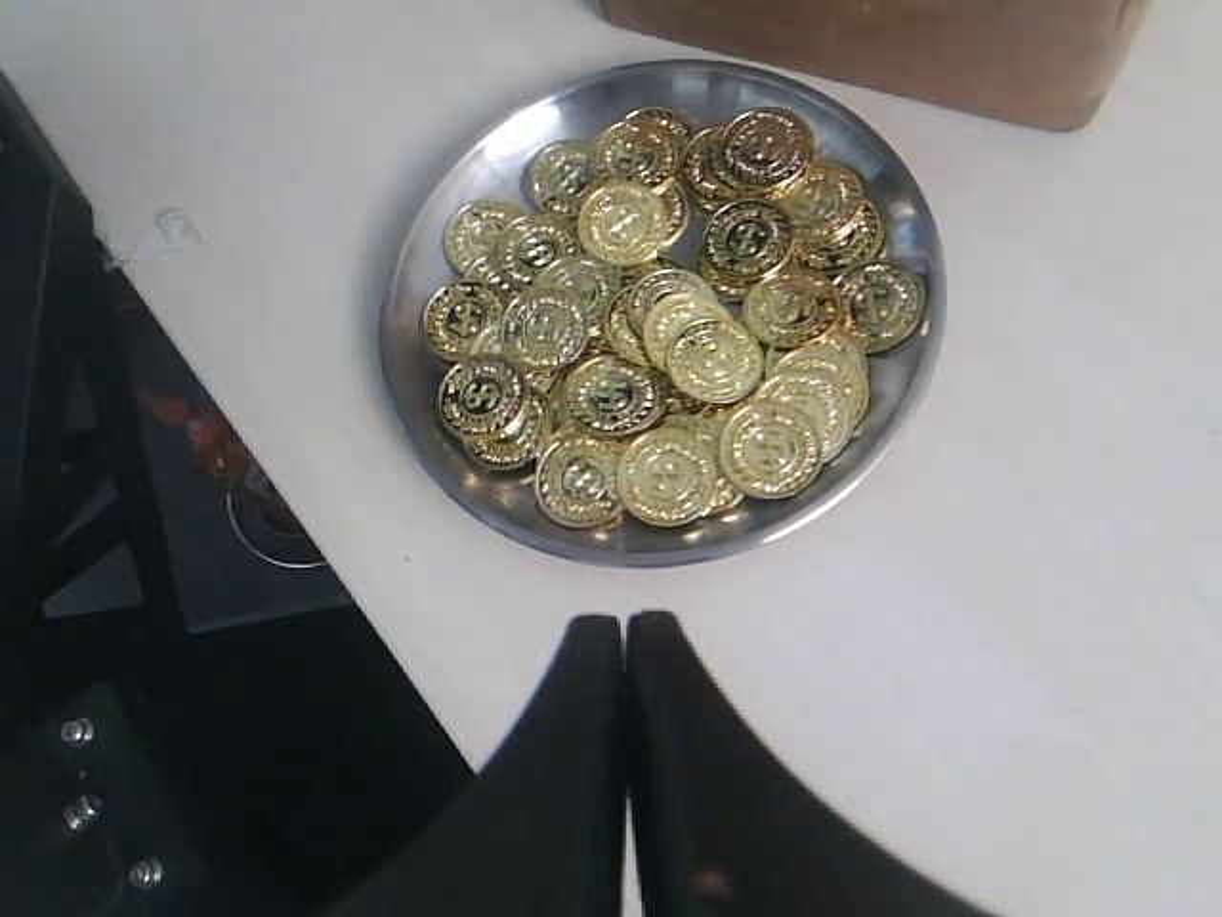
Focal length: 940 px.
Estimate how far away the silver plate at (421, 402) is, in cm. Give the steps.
True size ≈ 20.3 cm
Edges: (514, 537), (811, 90)
Size in pixels = sqrt((811 - 514)^2 + (537 - 90)^2) = 537 px
Depth = focal length * true size / size in pixels = 940 * 20.3 / 537 = 35.5 cm
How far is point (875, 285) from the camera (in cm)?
33.3
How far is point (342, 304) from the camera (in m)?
0.380
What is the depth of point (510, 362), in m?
0.346
